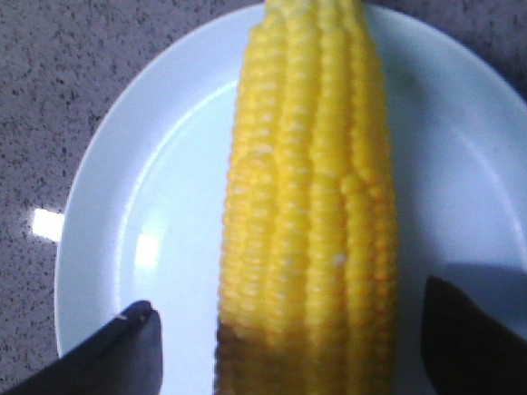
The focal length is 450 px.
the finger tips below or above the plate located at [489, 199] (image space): below
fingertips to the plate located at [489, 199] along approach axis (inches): 0.6
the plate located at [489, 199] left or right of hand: right
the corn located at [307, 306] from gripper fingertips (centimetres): 2.1
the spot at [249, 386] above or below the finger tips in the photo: below
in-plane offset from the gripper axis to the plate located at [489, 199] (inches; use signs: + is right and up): 2.0, 1.2
